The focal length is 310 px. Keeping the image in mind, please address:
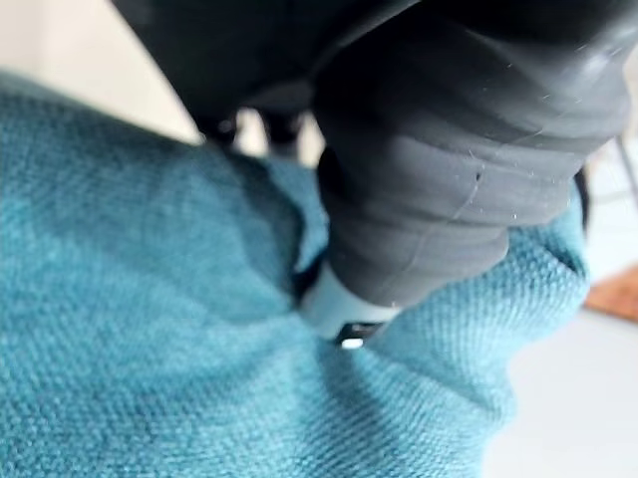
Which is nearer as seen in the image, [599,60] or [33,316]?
[599,60]

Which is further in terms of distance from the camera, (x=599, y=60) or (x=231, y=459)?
(x=231, y=459)

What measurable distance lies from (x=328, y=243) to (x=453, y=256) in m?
0.029

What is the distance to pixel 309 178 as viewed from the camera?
101 millimetres

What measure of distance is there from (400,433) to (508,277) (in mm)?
52

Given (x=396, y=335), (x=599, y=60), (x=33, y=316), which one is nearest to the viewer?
(x=599, y=60)

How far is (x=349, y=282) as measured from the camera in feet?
0.255

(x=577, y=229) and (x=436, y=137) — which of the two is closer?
(x=436, y=137)

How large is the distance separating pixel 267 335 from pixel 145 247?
0.041m

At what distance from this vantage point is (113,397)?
0.212ft

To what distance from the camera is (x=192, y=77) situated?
0.302 feet

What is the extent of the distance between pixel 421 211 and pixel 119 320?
0.073m

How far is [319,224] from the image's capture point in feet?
0.325

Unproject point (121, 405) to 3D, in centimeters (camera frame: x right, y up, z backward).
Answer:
(-4.2, -3.1, -6.4)

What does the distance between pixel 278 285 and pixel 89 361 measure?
0.048 m

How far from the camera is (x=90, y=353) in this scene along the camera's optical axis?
6.7cm

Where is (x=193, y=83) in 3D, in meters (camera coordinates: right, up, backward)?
(-0.040, 0.052, -0.094)

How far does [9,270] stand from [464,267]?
10.2cm

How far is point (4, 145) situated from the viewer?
0.242 feet

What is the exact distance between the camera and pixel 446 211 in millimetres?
60

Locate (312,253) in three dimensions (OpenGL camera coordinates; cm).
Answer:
(-0.4, 0.1, -9.8)

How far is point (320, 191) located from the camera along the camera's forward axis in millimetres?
71

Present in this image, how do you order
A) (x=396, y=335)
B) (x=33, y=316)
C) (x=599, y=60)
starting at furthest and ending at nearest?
1. (x=396, y=335)
2. (x=33, y=316)
3. (x=599, y=60)
